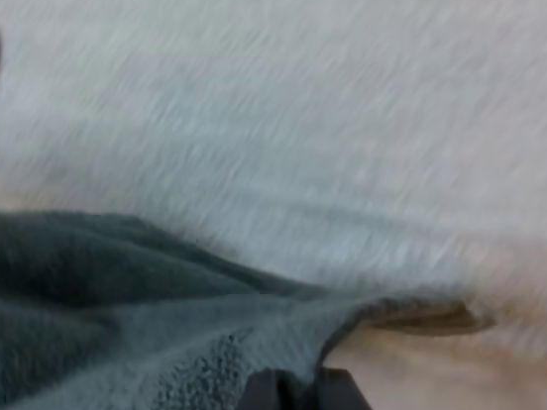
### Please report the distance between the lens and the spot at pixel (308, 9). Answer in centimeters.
It's about 36.7 cm away.

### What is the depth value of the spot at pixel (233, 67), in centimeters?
37.9 cm, roughly.

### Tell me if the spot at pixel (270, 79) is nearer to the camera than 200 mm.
no

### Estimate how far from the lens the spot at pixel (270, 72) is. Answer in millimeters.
369 mm or so.

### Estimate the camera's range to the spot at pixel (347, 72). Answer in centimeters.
Roughly 35.0 cm.

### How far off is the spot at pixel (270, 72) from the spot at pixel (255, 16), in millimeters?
Estimated: 40 mm.

